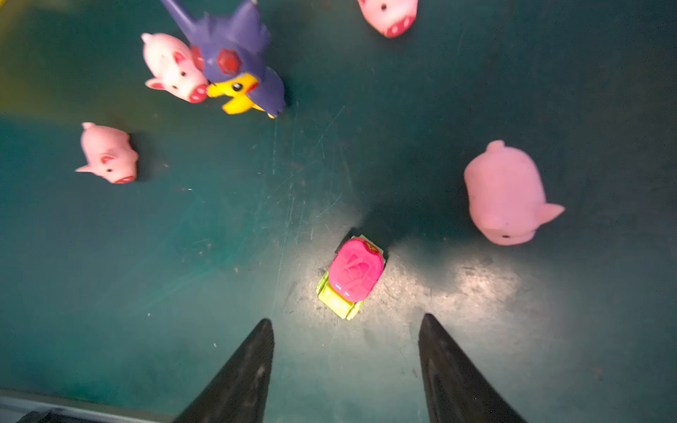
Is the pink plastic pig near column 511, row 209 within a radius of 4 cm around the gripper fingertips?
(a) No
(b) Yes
(a) No
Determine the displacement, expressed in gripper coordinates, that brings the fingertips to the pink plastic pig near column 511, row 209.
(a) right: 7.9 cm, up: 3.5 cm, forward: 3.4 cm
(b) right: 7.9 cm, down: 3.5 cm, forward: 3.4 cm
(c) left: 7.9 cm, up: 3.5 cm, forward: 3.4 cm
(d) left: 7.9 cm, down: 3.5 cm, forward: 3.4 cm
(a) right: 7.9 cm, up: 3.5 cm, forward: 3.4 cm
